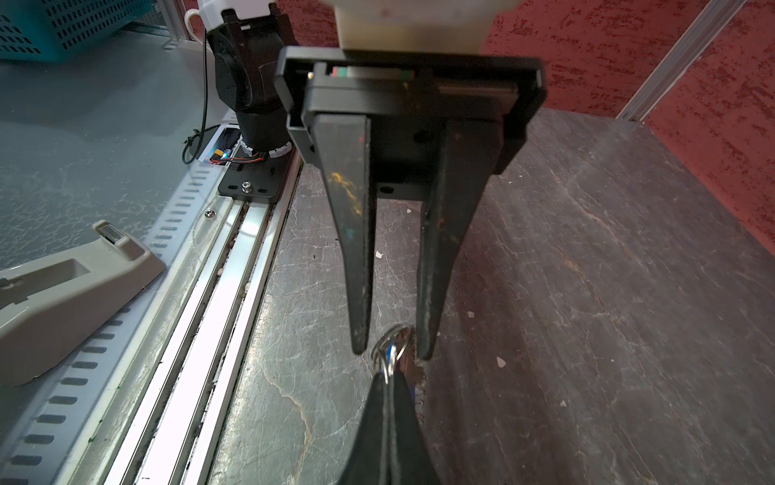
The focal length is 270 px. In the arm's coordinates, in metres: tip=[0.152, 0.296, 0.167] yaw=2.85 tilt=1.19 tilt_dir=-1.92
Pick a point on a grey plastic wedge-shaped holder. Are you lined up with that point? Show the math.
Grey plastic wedge-shaped holder: at (63, 302)
Going straight down, the gripper lands at: (354, 448)
Offset right in the image ≈ -0.223 m
Offset up in the image ≈ 0.073 m
Image right, in the arm's axes = (cos(yaw), sin(yaw)) = (cos(2.85), sin(2.85)) = (-0.958, 0.287)
Image up, in the arm's axes = (-sin(yaw), cos(yaw)) = (-0.287, -0.958)
Move = offset right × image right + offset up × image up = -0.223 × (-0.958, 0.287) + 0.073 × (-0.287, -0.958) = (0.193, -0.134) m
New position = tip + move = (0.152, 0.296) + (0.193, -0.134) = (0.345, 0.162) m
Length of the move = √(0.193² + (-0.134)²) = 0.235 m
Lined up (within 0.02 m)? 0.235 ≥ 0.02, so no
